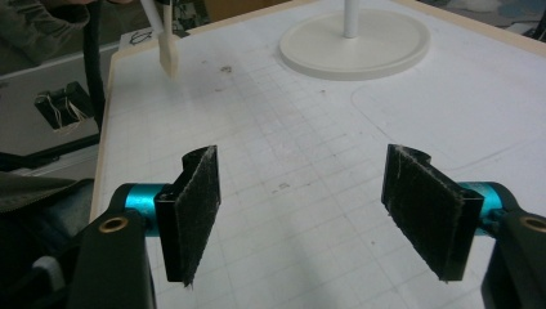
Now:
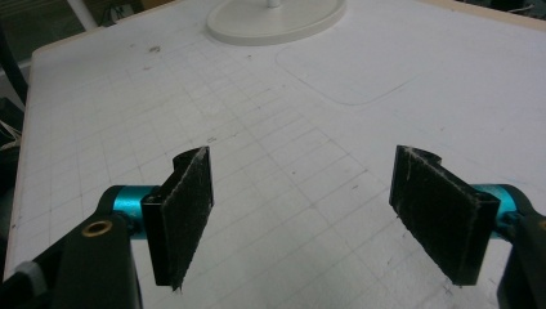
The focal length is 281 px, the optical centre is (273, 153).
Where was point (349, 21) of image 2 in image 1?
[433, 62]
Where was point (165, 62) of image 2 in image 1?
[236, 86]
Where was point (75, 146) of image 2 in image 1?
[149, 167]
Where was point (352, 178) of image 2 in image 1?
hidden
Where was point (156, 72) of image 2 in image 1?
[227, 96]
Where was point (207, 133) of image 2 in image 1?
[280, 176]
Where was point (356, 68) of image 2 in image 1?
[442, 123]
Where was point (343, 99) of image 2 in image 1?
hidden
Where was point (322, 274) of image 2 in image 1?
out of view
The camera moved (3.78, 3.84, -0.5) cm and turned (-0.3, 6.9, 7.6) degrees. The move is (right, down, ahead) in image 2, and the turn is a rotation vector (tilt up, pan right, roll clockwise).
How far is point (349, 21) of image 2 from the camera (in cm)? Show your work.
Same point in image 1: (433, 62)
Lens distortion: small
With the camera's turn undone = (433, 62) rotated by (0.3, -6.9, -7.6) degrees = (379, 48)
Parallax in x = 379 - 349 = 30 px
Pixels from centre = 379 - 273 = 106 px
Depth = (focal length * move right - pixels from centre * move ahead) / parallax = (281 * 3.78 - 106 * (-0.5)) / 30 = (1062.18 - (-53)) / 30 = 1115.18 / 30 = 37.2 cm
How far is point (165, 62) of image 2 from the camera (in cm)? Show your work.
Same point in image 1: (236, 86)
Lens distortion: small
With the camera's turn undone = (236, 86) rotated by (0.3, -6.9, -7.6) degrees = (192, 91)
Parallax in y = 91 - 62 = 29 px
Pixels from centre = 91 - 153 = -62 px
Depth = (focal length * move down - pixels from centre * move ahead) / parallax = (281 * 3.84 - (-62) * (-0.5)) / 29 = (1079.04 - 31) / 29 = 1048.04 / 29 = 36.1 cm
